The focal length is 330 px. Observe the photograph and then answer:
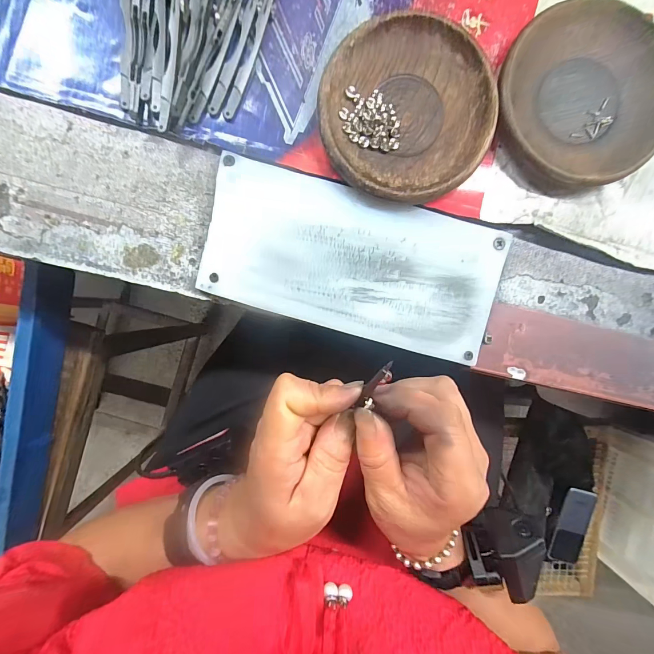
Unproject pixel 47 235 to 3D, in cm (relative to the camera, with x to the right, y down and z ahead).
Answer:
(-18.7, -6.1, 22.0)

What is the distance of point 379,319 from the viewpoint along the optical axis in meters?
0.226

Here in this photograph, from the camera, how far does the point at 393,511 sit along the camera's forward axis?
0.183 metres

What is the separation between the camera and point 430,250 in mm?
225

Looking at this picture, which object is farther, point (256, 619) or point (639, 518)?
point (639, 518)

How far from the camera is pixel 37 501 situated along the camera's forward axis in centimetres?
38.6

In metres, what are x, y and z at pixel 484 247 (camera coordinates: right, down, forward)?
(0.106, -0.053, 0.228)

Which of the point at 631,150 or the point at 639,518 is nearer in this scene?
the point at 631,150

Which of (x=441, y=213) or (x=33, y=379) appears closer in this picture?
(x=441, y=213)

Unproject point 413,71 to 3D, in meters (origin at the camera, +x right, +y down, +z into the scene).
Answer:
(0.057, -0.168, 0.224)

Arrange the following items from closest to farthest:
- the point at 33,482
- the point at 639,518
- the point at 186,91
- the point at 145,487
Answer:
1. the point at 186,91
2. the point at 145,487
3. the point at 33,482
4. the point at 639,518

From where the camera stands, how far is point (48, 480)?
1.294ft

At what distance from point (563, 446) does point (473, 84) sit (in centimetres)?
60.0

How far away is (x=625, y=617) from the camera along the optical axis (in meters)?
1.360

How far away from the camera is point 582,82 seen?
0.233 metres

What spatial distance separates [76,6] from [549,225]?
1.131ft

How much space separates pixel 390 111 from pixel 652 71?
0.174m

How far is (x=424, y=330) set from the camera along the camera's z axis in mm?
227

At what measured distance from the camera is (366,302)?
225mm

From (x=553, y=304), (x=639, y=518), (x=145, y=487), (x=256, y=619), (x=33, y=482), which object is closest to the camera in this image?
(x=256, y=619)

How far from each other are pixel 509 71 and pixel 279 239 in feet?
0.595

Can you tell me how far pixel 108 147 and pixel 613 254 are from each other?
1.151 ft
